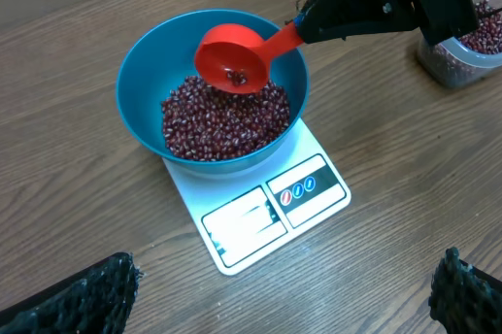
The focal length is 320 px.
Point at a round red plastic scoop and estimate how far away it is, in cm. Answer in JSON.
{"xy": [234, 50], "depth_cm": 25.6}
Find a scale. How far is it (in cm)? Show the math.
Location: (257, 206)
Edges: (194, 219), (324, 153)
Size in pixels = √((324 − 194)² + (219 − 153)²) = 146 px
True size ≈ 15.0 cm
Distance from the camera = focal length × true size ÷ size in pixels = 320 × 15.0 ÷ 146 = 32.9 cm
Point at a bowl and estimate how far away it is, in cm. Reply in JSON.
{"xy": [158, 62], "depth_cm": 31.3}
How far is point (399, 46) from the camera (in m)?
0.444
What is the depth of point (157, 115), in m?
0.318
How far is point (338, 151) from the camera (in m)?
0.368
